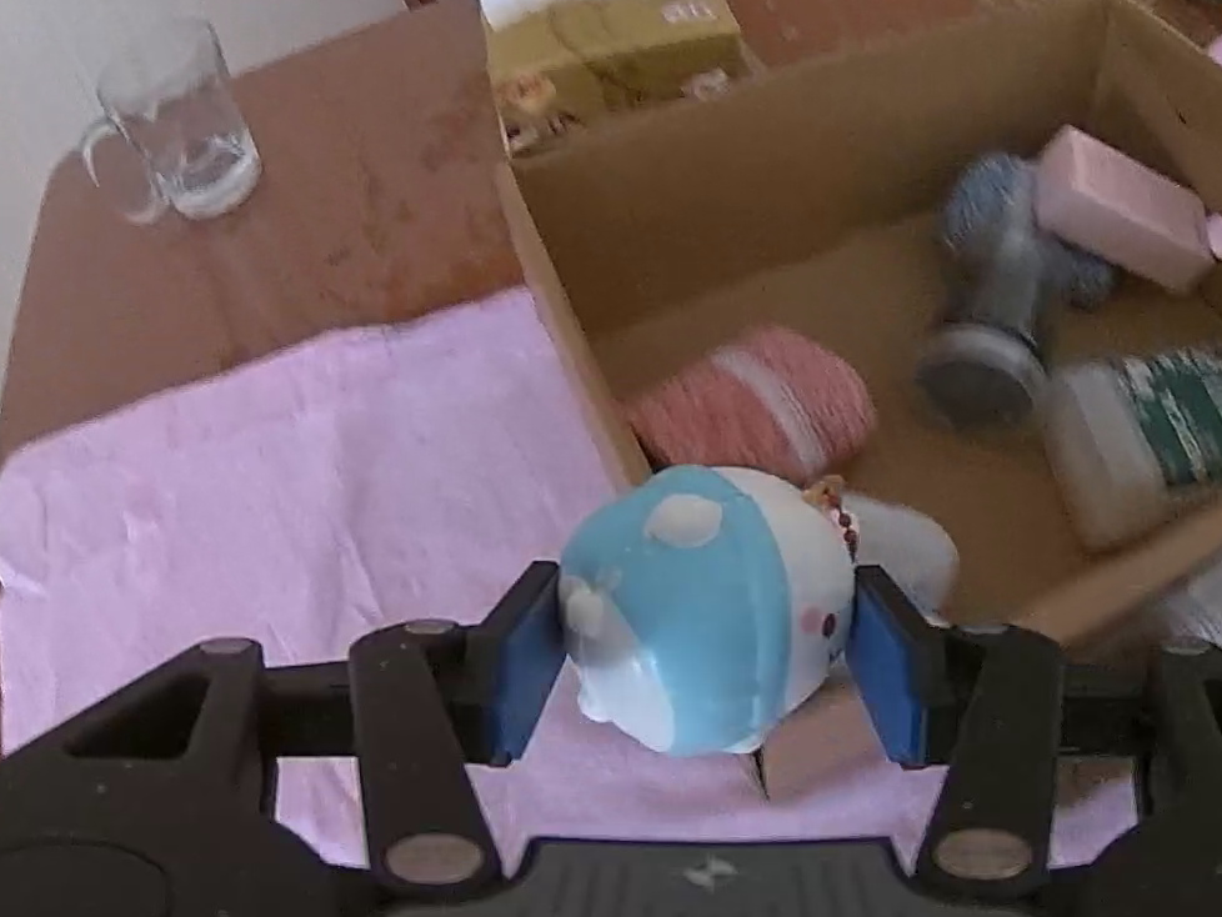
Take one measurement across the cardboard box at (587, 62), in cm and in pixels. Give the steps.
Physical span ≈ 12.9 cm
Edges: (493, 93), (732, 15)
Span in the image = sqrt((732 - 493)^2 + (93 - 15)^2) = 251 px
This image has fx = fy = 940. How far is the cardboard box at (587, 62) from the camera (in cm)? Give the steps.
Depth = focal length * physical span / span in the image = 940 * 12.9 / 251 = 48.3 cm
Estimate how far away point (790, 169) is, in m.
0.375
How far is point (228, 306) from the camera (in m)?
0.439
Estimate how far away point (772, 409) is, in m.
0.333
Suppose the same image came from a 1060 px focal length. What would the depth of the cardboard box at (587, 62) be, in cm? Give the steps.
Depth = focal length * physical span / span in the image = 1060 * 12.9 / 251 = 54.5 cm
